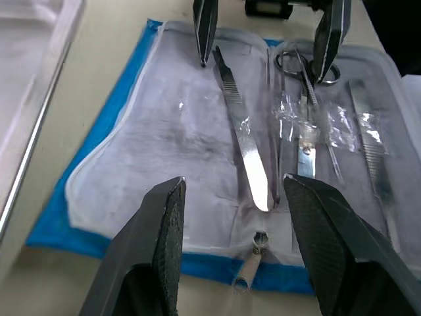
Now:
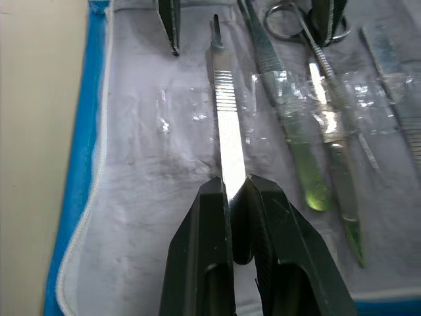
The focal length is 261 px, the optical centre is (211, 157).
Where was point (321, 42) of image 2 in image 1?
[314, 81]
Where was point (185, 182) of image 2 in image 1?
[183, 148]
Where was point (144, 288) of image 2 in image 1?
[128, 210]
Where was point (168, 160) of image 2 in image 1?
[175, 130]
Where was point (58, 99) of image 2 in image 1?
[105, 74]
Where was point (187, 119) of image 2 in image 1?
[198, 106]
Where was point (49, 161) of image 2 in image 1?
[84, 112]
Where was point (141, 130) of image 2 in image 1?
[161, 105]
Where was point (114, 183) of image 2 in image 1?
[129, 134]
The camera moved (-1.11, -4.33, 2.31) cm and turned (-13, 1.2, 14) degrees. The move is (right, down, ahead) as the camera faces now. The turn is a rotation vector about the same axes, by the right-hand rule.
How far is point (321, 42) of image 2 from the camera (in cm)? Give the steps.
In image 1: (314, 81)
Lens distortion: small
Corrected for the turn = (314, 81) rotated by (13, -1.2, -14) degrees = (288, -13)
Disparity in y = -13 − 42 = -55 px
Pixels from centre = -13 − 157 = -170 px
Depth = (focal length × move down − pixels from centre × move ahead) ÷ disparity = (261 × (-4.33) − (-170) × 2.31) ÷ (-55) = (-1130.13 − (-392.7)) ÷ (-55) = -737.43 ÷ (-55) = 13.4 cm
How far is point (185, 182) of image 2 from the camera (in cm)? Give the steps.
In image 1: (183, 148)
Lens distortion: small
Corrected for the turn = (183, 148) rotated by (13, -1.2, -14) degrees = (168, 96)
Disparity in y = 96 − 182 = -86 px
Pixels from centre = 96 − 157 = -61 px
Depth = (focal length × move down − pixels from centre × move ahead) ÷ disparity = (261 × (-4.33) − (-61) × 2.31) ÷ (-86) = (-1130.13 − (-140.91)) ÷ (-86) = -989.22 ÷ (-86) = 11.5 cm
